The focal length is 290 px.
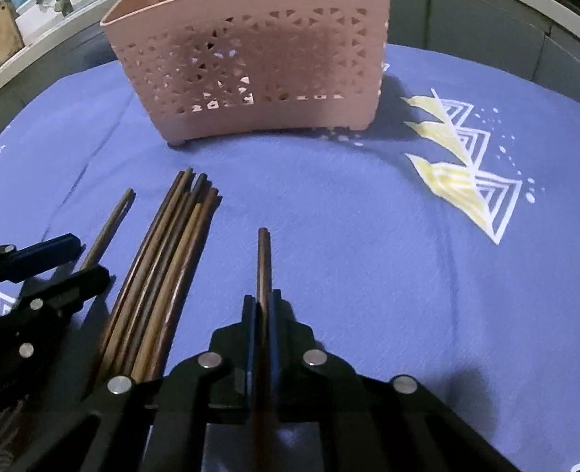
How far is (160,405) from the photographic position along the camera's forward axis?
54mm

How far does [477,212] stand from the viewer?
0.142 metres

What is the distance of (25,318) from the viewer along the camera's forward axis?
8.1cm

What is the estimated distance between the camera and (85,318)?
0.132m

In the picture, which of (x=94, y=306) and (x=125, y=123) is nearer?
(x=94, y=306)

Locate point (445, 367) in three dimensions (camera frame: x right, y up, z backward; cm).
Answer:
(7.1, -5.8, -10.7)

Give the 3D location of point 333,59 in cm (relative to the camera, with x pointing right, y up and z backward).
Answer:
(2.6, 9.7, -13.9)

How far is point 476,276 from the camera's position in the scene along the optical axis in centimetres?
12.4

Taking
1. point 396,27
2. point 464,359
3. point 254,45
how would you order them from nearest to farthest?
1. point 464,359
2. point 254,45
3. point 396,27

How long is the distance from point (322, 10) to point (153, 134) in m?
0.160

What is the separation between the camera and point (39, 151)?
0.762 feet

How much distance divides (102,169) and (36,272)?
0.330 feet

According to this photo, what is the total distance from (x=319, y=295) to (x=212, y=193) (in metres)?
0.083

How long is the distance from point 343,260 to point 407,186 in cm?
6.0

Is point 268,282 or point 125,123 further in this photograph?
point 125,123

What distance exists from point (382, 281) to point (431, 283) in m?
0.025

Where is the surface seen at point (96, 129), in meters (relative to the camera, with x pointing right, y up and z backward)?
(-0.188, 0.106, -0.226)

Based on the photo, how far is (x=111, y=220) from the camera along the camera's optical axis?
161 mm

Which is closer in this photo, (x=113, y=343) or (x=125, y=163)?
(x=113, y=343)

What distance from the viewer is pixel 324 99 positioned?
0.533 ft

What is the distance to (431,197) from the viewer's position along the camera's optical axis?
0.150 metres

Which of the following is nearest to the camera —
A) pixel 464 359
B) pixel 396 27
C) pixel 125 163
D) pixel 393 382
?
pixel 393 382

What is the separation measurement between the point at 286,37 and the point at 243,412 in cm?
16.2
